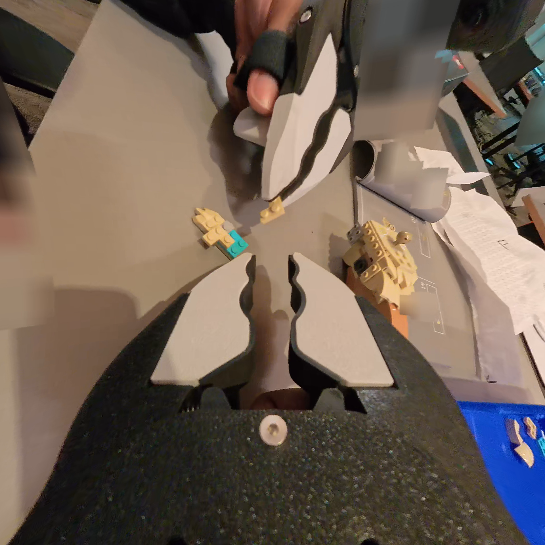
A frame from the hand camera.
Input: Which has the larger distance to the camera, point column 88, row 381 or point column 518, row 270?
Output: Point column 518, row 270.
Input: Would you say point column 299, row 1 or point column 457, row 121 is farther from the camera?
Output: Point column 457, row 121.
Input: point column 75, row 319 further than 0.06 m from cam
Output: Yes.
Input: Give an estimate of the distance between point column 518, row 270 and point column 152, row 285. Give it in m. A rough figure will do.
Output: About 0.44 m.
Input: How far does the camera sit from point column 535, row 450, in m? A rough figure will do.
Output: About 0.25 m.
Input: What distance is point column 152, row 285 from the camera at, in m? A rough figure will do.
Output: About 0.14 m.
